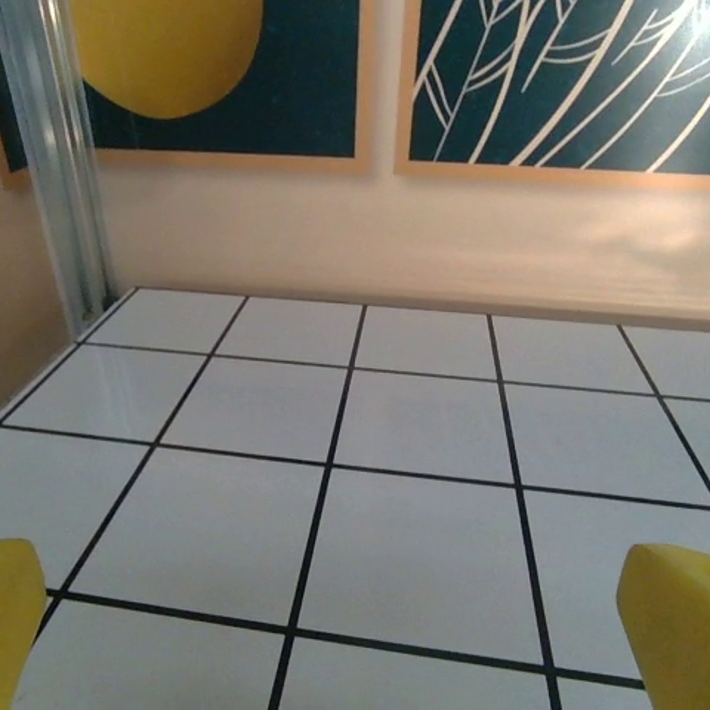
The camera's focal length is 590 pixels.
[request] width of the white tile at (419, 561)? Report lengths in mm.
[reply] 95 mm
